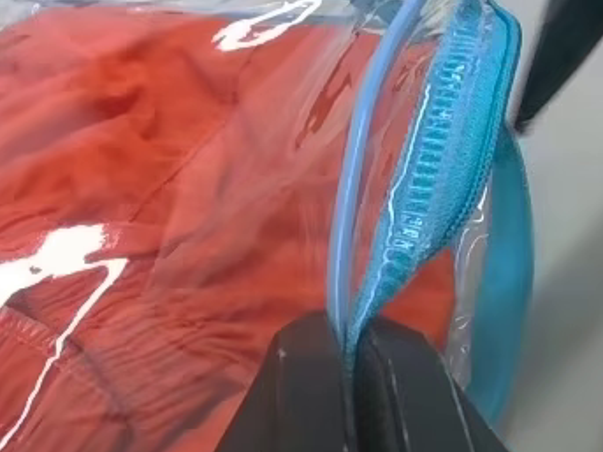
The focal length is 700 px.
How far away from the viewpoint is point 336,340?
8.3 cm

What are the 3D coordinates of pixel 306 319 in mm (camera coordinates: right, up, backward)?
(1, -12, -89)

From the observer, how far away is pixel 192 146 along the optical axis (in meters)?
0.194

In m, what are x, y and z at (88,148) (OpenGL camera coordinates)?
(-0.057, 0.021, -0.188)

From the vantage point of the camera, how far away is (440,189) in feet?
0.345

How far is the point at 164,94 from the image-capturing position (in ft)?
0.679

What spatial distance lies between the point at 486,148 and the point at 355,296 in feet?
0.127

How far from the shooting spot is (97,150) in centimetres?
18.8

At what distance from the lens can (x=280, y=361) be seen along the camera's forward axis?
75 millimetres

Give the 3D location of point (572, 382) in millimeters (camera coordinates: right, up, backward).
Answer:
(73, -42, -184)

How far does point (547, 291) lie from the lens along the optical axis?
202 millimetres

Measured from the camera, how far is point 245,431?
2.64 inches

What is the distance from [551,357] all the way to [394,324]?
11.9cm

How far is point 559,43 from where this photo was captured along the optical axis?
13.8 cm
